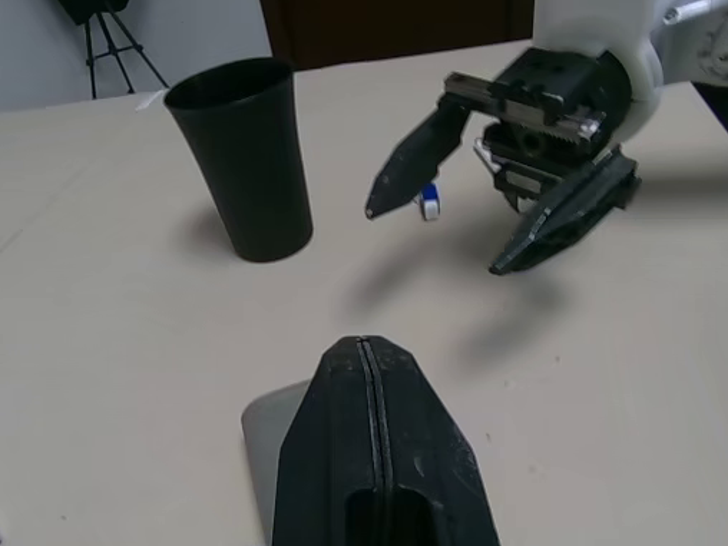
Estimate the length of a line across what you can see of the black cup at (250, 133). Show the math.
Real size: about 12.9 cm
Endpoints: (219, 68), (304, 245)
Size in the image = sqrt((304 - 219)^2 + (245 - 68)^2) = 196 px
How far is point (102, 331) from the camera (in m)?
0.372
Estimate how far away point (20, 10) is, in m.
1.833
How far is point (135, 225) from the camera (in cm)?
47.4
